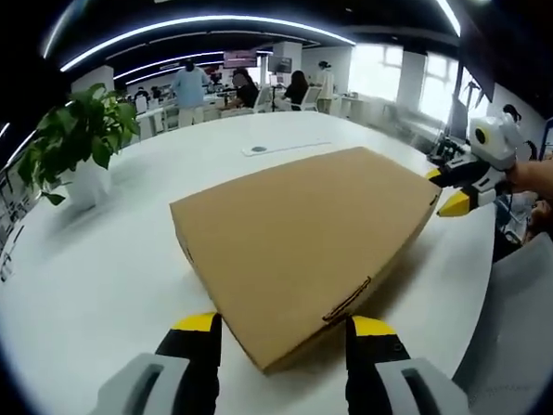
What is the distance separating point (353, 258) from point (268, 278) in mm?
56

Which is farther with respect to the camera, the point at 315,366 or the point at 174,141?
the point at 174,141

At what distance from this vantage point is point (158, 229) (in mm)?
269

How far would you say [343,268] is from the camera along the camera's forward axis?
0.109m

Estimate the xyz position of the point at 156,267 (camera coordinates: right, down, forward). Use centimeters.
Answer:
(-15.8, 7.4, 21.2)

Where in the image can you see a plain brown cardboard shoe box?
(299,235)

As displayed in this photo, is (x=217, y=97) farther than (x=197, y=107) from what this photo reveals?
Yes

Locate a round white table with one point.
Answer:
[90,272]

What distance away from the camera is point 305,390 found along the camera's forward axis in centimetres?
10.9

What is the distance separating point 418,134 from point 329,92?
195.5 cm

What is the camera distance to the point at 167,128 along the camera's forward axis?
2.464 metres

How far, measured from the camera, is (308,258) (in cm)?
11.5

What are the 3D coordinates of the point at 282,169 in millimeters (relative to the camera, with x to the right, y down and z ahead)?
(6, -41, 208)

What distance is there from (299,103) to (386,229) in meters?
3.024

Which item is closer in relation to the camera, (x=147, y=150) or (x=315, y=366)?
(x=315, y=366)

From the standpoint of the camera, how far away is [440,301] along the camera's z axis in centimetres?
16.1

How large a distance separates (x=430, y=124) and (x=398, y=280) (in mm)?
4316

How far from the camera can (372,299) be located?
7.04 inches

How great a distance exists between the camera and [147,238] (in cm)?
25.4

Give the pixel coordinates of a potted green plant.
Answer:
(76, 142)
